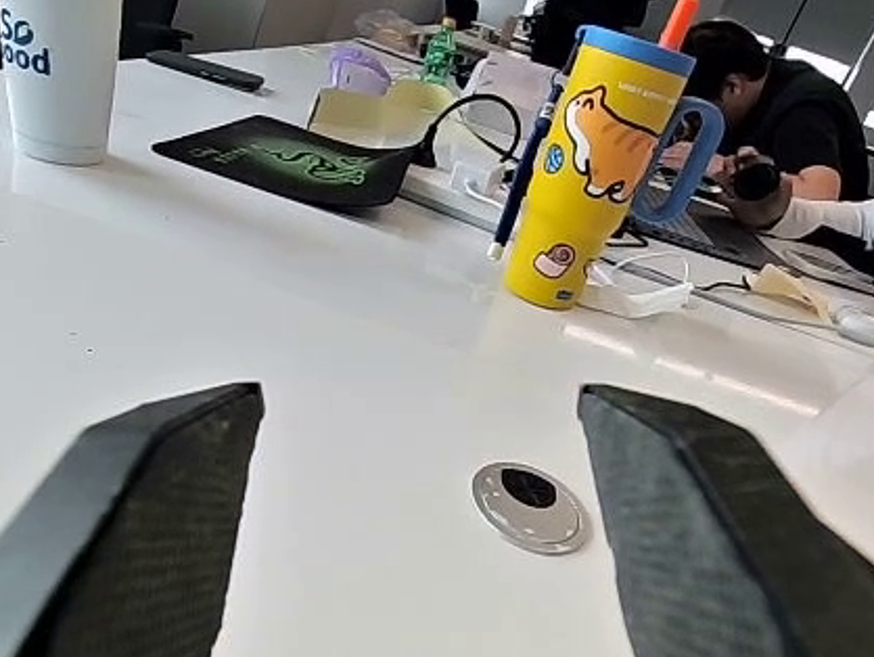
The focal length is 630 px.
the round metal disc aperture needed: 6 cm
